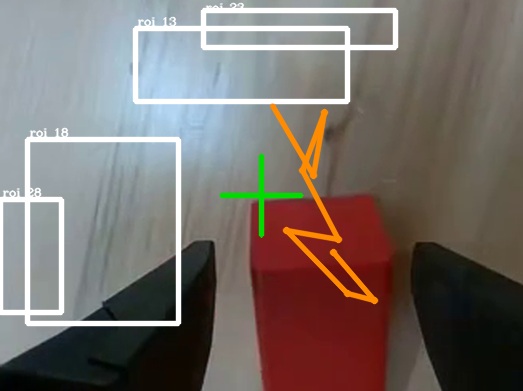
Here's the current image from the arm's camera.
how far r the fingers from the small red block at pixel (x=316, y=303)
Distance is 0.8 centimeters.

